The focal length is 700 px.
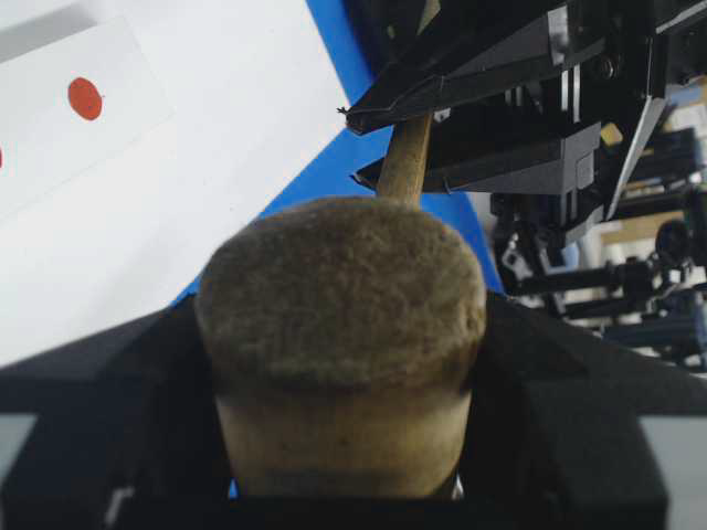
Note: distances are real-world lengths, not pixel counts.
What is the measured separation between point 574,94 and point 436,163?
0.058 m

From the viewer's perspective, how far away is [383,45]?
1.990ft

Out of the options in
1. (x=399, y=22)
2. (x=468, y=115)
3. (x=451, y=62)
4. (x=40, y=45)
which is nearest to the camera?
(x=451, y=62)

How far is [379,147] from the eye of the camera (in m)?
0.610

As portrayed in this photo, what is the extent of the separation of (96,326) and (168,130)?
121 mm

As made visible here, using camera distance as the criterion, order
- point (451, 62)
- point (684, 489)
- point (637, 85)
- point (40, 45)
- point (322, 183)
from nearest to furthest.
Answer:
point (684, 489) < point (451, 62) < point (637, 85) < point (40, 45) < point (322, 183)

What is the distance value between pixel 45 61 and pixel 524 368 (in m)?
0.281

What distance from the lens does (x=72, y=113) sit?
32.1cm

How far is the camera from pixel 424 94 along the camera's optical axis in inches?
8.36

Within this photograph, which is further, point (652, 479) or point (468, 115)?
point (468, 115)

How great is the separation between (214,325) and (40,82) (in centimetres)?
25.6

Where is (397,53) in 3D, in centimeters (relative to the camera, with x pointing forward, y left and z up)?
(61.7, -4.8, 18.2)

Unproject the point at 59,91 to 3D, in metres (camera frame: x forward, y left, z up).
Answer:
(0.316, 0.127, 0.077)

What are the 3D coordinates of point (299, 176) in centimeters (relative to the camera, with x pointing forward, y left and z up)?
(50.1, 3.0, 6.1)

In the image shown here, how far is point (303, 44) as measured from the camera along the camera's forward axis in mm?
522

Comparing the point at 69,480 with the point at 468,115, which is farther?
the point at 468,115

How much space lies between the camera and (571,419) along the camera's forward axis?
0.092m

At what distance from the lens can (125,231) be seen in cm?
35.8

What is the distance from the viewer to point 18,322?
0.990 feet

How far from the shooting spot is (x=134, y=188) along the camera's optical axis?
0.367m

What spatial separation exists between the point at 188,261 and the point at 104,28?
128 mm

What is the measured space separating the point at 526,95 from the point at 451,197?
45.0cm

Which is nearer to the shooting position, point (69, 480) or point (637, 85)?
point (69, 480)
